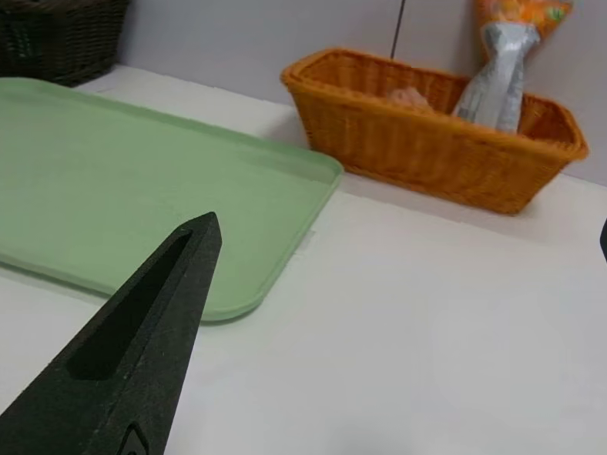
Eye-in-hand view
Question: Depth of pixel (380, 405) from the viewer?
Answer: 26.3 centimetres

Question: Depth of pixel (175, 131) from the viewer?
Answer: 53.5 centimetres

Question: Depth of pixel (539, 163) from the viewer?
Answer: 42.1 centimetres

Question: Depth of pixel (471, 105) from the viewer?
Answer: 51.7 centimetres

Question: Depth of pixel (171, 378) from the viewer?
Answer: 9.1 centimetres

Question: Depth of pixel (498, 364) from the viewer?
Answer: 29.9 centimetres

